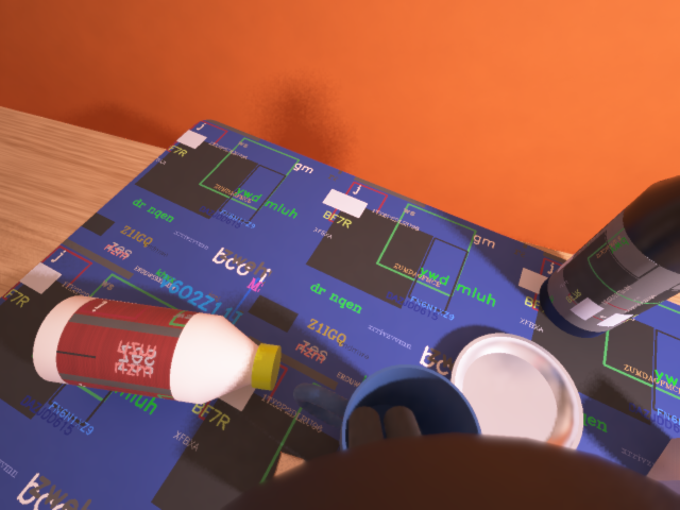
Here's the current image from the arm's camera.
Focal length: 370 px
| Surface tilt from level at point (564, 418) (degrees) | 41 |
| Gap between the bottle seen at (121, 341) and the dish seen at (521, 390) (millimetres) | 126 |
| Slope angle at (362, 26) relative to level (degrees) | 90 |
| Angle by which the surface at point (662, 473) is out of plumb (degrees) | 0 |
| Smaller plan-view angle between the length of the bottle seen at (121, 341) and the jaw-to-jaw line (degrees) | 8 |
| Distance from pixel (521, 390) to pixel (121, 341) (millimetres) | 284 |
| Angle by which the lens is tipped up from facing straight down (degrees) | 32 |
